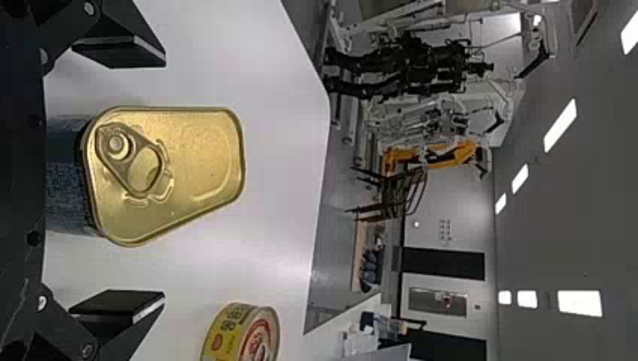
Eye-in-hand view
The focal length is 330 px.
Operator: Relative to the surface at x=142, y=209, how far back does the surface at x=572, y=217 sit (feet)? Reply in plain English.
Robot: The camera's distance to the surface at x=572, y=217 is greater than its distance to the surface at x=142, y=209 by 13.3 ft.
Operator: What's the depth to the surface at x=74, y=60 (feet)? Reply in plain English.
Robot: The camera depth at the surface at x=74, y=60 is 0.5 ft.
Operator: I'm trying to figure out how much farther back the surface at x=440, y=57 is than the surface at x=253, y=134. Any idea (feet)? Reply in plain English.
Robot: The depth gap between the surface at x=253, y=134 and the farther surface at x=440, y=57 is 6.9 ft.
